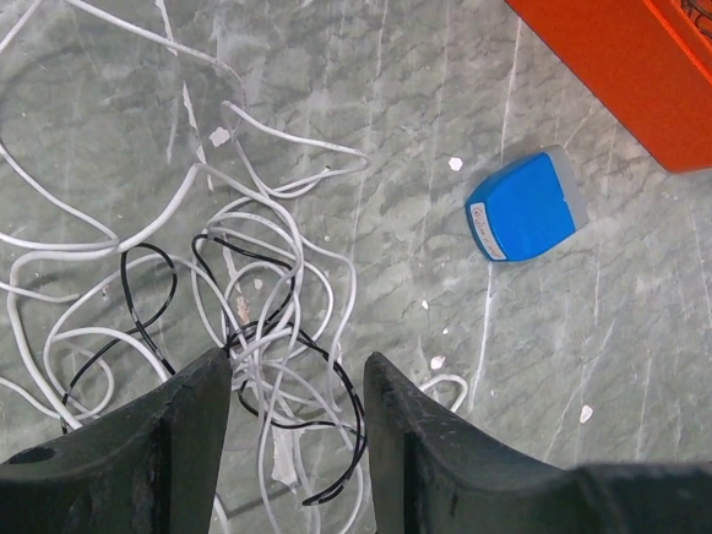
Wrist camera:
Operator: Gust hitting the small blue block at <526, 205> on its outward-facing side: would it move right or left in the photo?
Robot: left
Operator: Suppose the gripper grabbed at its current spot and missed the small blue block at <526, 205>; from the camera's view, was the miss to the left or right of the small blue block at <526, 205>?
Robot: left
